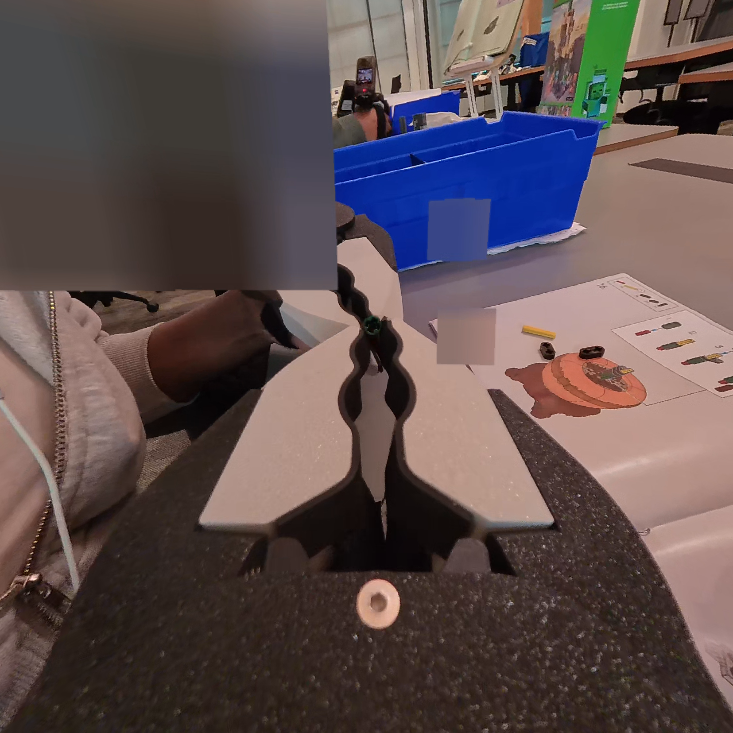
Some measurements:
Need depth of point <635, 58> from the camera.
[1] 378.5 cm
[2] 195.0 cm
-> 2
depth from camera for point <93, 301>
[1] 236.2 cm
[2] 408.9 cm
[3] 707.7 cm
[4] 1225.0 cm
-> 1
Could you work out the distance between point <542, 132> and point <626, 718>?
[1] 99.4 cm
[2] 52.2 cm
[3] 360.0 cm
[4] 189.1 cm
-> 2
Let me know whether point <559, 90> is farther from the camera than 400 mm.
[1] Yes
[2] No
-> 1
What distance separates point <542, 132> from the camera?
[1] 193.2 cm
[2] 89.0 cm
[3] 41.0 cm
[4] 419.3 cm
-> 3
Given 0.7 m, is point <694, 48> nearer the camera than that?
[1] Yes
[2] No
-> 2
